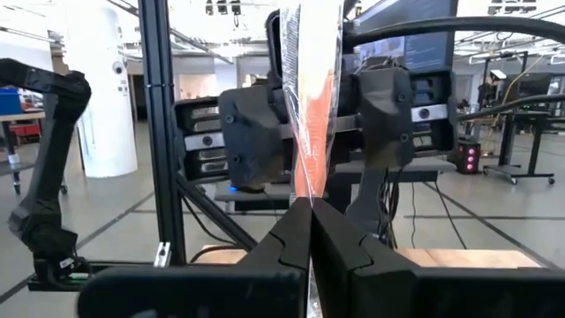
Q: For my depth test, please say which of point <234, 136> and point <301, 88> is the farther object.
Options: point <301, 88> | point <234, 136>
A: point <234, 136>
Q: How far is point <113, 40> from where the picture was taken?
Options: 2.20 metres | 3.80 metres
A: 3.80 metres
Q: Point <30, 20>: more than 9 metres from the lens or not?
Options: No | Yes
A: No
